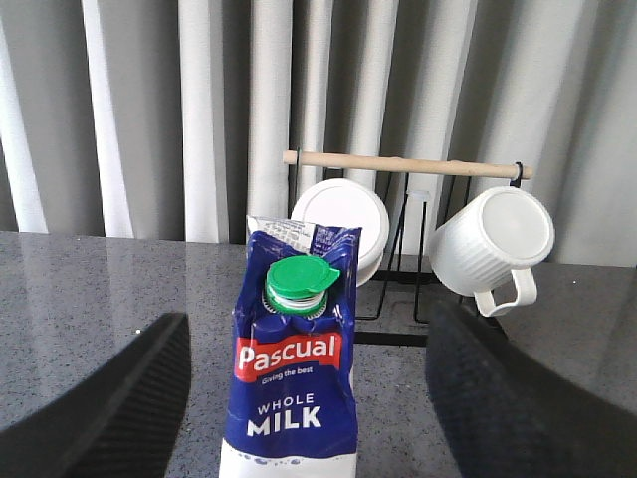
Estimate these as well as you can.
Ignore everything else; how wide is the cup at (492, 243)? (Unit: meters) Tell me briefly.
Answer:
For the cup at (492, 243), the width is 0.114 meters.
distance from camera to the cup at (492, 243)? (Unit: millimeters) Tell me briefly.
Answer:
The camera sees the cup at (492, 243) at a depth of 417 millimeters.
